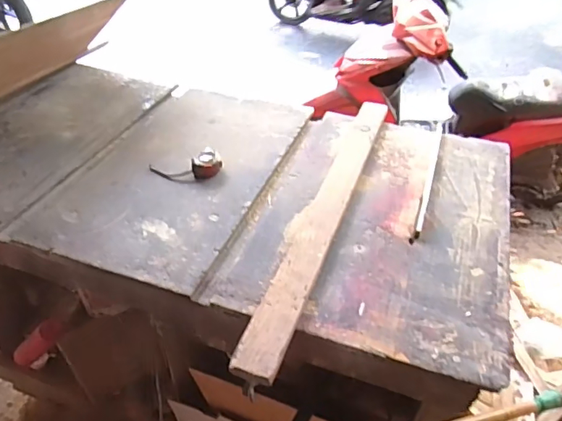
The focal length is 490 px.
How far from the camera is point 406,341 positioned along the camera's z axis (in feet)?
2.84

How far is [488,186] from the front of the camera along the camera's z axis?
1.24 meters

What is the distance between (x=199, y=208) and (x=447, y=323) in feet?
1.94

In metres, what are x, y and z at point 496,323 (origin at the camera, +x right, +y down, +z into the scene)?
(0.393, 0.207, 0.896)

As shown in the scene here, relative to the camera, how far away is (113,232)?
3.494 feet

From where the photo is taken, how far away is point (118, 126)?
4.688 feet

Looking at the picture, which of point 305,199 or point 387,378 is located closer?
point 387,378

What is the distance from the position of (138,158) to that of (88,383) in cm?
73.5

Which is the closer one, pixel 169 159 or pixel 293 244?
pixel 293 244

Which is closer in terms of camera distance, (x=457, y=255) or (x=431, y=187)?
(x=457, y=255)

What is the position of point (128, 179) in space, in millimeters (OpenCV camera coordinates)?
(-379, -76, 1224)

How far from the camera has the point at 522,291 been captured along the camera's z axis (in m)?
2.23

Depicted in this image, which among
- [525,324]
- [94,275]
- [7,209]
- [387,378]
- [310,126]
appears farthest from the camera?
[525,324]

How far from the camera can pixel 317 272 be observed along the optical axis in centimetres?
96.1

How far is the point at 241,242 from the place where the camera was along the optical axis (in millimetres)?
1069

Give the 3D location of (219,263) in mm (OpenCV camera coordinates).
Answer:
(-127, 109, 1019)

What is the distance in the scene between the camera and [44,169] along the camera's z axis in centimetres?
125.2

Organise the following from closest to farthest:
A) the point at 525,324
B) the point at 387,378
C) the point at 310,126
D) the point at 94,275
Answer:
the point at 387,378, the point at 94,275, the point at 310,126, the point at 525,324

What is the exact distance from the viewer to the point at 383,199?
1.20 meters

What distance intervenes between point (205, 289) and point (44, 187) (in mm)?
533

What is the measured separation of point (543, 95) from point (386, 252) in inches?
72.45

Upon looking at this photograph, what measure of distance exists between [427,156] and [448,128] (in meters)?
1.39

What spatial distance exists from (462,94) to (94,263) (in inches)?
82.68
